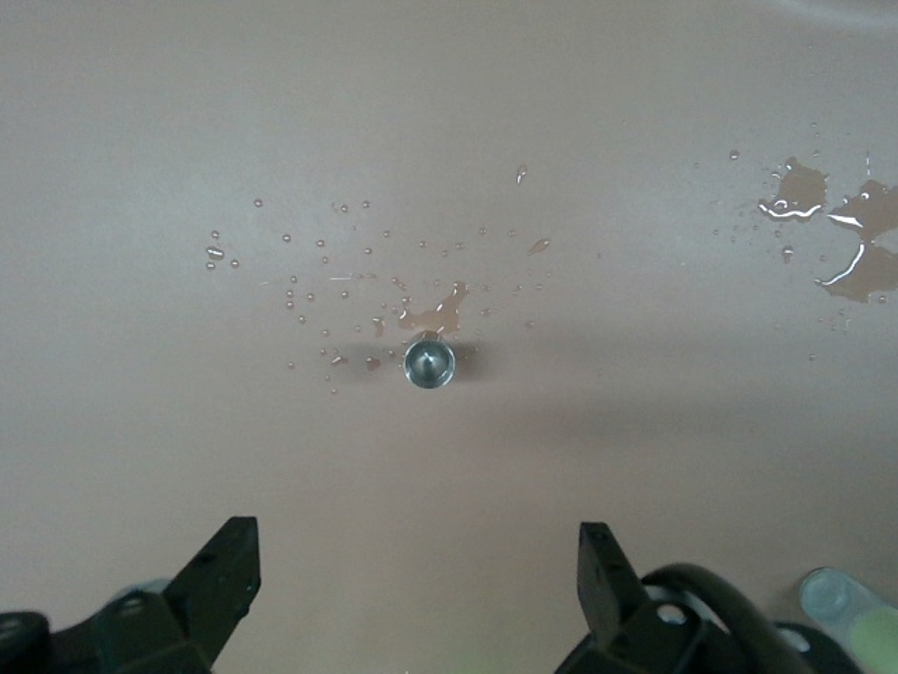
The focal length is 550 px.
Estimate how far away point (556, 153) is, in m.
0.604
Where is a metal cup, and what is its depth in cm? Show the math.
Location: (428, 357)
Edges: (404, 360), (455, 360)
Apparent size = 455 − 404 = 51 px
True size ≈ 4.8 cm
Distance = focal length × true size / apparent size = 550 × 4.8 / 51 = 51.8 cm
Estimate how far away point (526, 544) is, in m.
0.665
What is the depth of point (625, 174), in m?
0.611
